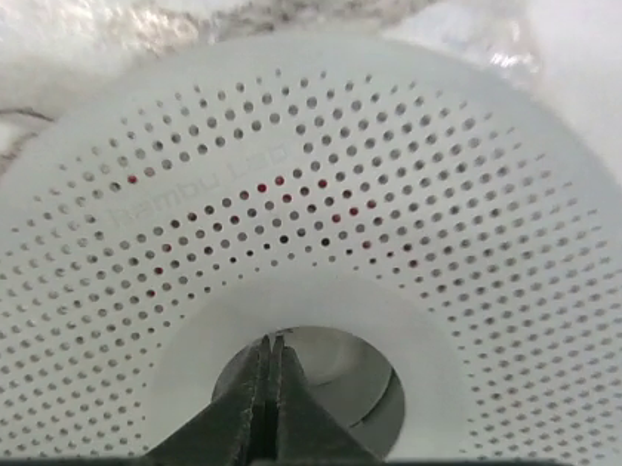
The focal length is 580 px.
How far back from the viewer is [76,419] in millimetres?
156

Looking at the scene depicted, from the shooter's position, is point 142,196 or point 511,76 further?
point 511,76

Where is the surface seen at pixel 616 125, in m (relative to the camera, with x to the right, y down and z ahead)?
(0.107, -0.038, 0.209)

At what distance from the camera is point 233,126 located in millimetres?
139

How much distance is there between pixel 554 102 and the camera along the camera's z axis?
0.676 feet

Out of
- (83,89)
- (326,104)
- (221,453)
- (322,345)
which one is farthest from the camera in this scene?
(83,89)

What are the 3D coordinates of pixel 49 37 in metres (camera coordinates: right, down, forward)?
(-0.085, -0.063, 0.192)

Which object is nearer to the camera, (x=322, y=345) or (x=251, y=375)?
(x=251, y=375)

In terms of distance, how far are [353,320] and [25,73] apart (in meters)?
0.136

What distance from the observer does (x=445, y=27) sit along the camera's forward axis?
0.198 meters

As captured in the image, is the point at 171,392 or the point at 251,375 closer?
the point at 251,375

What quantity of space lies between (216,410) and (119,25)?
0.143 meters

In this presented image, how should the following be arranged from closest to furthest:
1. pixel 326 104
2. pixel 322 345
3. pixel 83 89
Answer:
pixel 326 104
pixel 322 345
pixel 83 89

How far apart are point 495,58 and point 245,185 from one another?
0.107m

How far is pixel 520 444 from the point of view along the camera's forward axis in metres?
0.171

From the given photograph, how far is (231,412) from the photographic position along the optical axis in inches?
3.85

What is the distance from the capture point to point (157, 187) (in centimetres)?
14.2

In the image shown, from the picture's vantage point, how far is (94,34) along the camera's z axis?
0.193m

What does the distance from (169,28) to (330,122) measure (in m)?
0.083

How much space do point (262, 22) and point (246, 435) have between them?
5.76 inches

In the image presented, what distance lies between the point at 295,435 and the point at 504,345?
94 millimetres

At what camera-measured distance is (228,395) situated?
0.106m

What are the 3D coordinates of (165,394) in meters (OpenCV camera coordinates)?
(-0.041, 0.045, 0.158)
